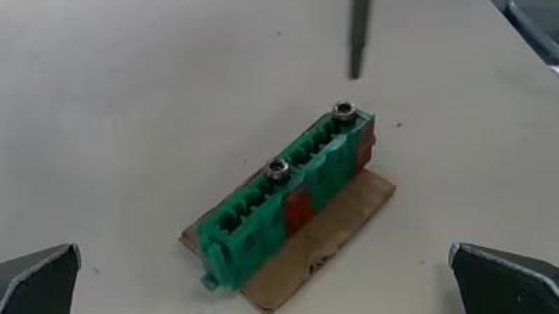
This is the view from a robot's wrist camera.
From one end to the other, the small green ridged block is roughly 1.9 inches.
